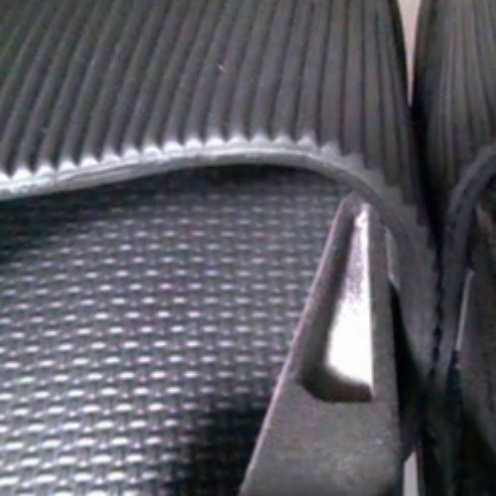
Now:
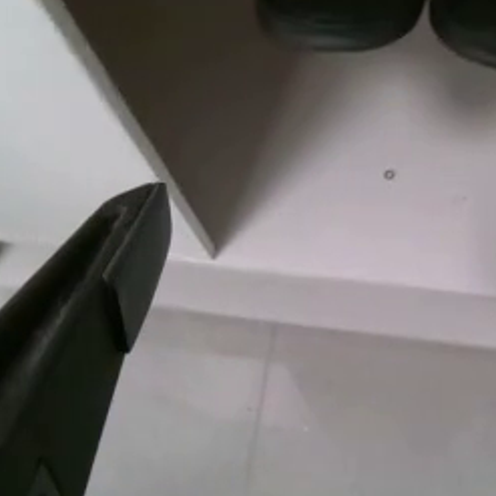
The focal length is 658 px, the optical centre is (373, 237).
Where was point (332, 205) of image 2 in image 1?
out of view
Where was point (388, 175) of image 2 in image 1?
out of view
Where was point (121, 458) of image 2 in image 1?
out of view
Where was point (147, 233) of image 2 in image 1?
on the gripper
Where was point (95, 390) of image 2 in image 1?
on the gripper
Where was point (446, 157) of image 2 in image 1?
out of view
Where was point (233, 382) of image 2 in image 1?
out of view
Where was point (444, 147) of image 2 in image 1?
out of view
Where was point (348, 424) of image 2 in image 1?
out of view
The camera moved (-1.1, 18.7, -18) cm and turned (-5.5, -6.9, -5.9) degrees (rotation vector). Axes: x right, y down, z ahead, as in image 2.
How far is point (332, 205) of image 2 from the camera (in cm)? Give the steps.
Same point in image 1: out of view, so can't triangulate
Depth ≈ 43.0 cm
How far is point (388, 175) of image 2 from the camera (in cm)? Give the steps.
Same point in image 1: out of view, so can't triangulate
Depth ≈ 43.6 cm
